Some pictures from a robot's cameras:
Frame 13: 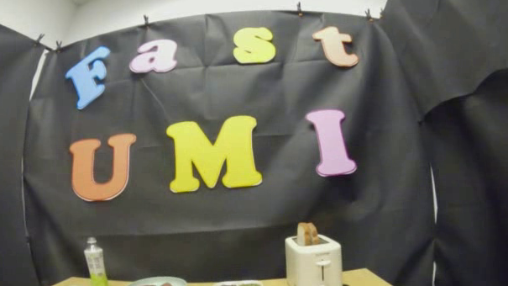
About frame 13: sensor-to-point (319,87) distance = 1146 mm
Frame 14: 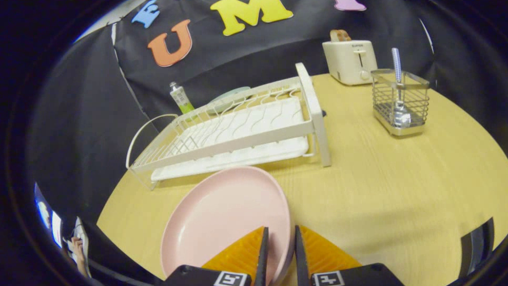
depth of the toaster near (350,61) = 368 mm
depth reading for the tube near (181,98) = 639 mm
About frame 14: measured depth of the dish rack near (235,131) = 402 mm
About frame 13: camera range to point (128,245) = 877 mm
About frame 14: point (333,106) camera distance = 371 mm
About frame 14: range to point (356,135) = 253 mm
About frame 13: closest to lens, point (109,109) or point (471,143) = point (471,143)
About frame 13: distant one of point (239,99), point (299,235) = point (239,99)
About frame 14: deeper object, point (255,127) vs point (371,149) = point (255,127)
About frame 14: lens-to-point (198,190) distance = 235 mm
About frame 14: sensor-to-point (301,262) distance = 73 mm
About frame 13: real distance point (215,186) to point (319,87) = 654 mm
